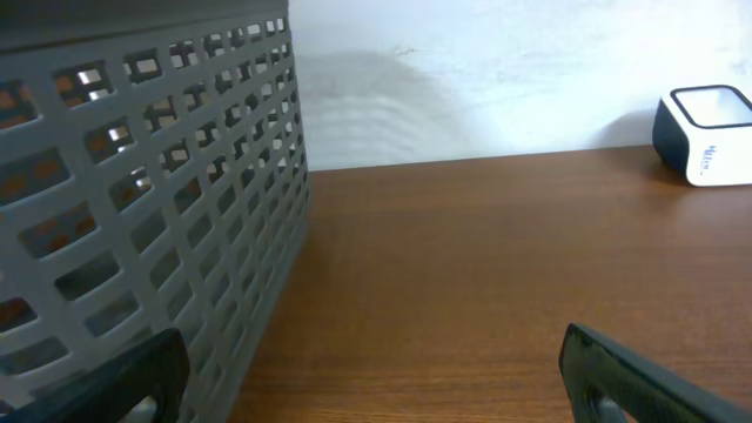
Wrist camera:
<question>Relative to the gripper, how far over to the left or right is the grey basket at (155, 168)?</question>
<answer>10.5 cm left</answer>
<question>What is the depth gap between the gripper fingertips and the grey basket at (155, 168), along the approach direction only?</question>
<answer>about 10.0 cm</answer>
